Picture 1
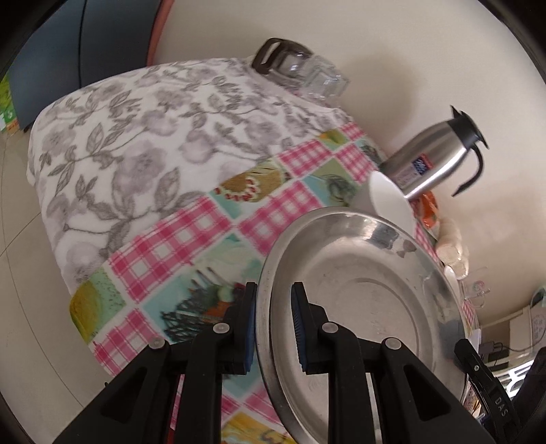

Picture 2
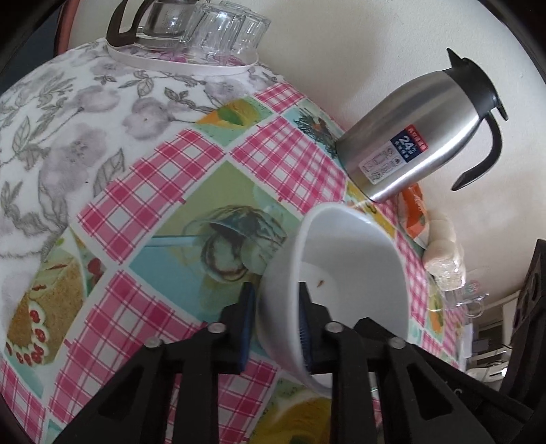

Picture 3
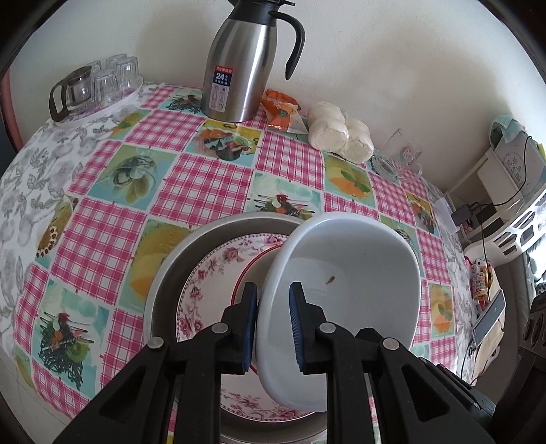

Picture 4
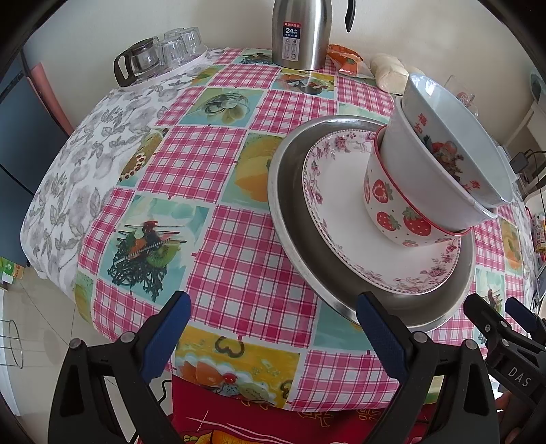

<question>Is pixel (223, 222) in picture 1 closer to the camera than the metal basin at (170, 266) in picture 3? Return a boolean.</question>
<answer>false</answer>
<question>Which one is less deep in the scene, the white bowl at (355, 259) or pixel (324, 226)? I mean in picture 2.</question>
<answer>pixel (324, 226)</answer>
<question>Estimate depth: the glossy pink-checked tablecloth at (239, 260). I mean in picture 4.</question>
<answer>199 mm</answer>
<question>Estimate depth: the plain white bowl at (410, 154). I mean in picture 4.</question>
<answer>98 mm</answer>
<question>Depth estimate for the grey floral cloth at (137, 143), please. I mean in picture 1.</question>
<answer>199 mm</answer>
